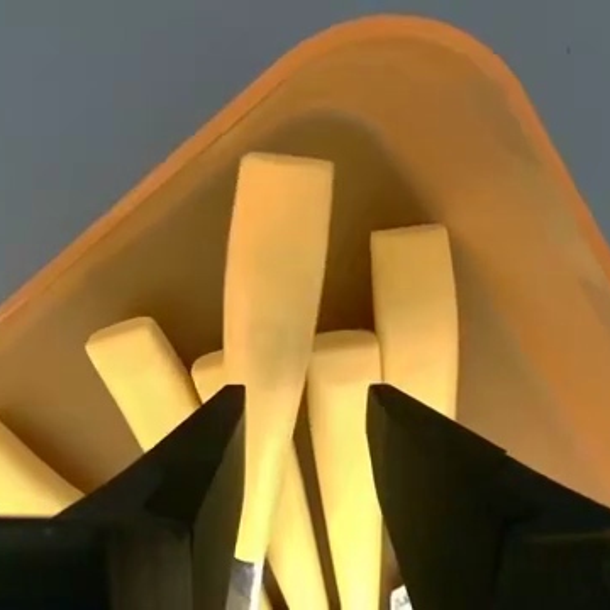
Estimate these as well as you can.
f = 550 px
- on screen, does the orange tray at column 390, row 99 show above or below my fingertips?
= above
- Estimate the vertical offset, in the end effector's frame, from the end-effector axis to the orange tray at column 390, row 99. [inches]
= 2.3 up
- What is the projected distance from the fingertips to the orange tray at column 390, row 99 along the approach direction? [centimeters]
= 3.2
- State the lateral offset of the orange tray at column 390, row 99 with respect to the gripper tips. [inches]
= 0.8 to the right
